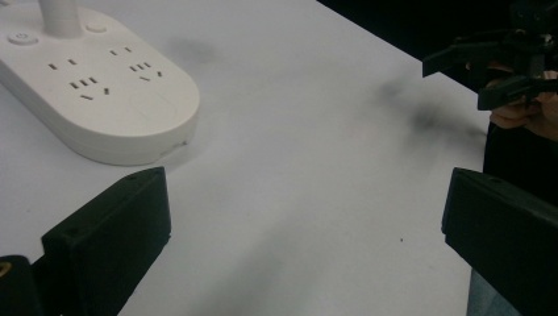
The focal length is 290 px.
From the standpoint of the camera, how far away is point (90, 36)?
0.230 meters

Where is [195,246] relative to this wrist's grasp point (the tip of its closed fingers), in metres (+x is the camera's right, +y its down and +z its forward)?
(-0.063, 0.049, 0.067)

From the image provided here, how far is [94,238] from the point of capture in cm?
5.8

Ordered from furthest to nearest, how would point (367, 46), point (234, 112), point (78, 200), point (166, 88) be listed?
point (367, 46), point (234, 112), point (166, 88), point (78, 200)

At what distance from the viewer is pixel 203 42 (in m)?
0.340

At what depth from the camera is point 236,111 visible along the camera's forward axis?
0.278 m

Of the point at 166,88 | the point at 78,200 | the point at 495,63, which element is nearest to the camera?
the point at 78,200

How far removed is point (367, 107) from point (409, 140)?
0.066 meters

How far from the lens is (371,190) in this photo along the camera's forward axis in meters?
0.267

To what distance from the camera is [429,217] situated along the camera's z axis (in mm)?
266

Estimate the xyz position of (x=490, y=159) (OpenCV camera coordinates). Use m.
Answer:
(0.281, 0.002, 0.377)

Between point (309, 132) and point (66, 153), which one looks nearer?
point (66, 153)

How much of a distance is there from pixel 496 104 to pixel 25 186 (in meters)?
0.380

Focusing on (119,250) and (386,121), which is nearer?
(119,250)

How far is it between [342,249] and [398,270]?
4.6 centimetres

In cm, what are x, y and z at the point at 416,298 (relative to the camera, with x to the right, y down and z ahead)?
(9.9, 10.1, 20.5)

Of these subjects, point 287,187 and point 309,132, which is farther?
point 309,132

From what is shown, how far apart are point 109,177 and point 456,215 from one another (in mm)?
198

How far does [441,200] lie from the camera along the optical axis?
289 mm

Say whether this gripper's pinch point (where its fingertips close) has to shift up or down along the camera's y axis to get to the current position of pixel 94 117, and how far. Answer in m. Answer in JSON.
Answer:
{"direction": "up", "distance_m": 0.033}

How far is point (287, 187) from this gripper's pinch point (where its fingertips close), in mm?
124

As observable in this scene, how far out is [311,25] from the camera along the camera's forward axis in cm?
48.4

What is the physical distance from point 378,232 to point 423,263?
4.2 centimetres

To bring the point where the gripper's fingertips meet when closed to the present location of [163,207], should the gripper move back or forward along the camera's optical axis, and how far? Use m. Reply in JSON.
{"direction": "back", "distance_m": 0.030}

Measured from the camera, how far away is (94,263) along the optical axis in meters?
0.058

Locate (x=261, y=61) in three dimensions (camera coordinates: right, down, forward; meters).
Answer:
(-0.022, -0.121, 0.355)

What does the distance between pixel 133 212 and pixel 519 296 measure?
94 mm
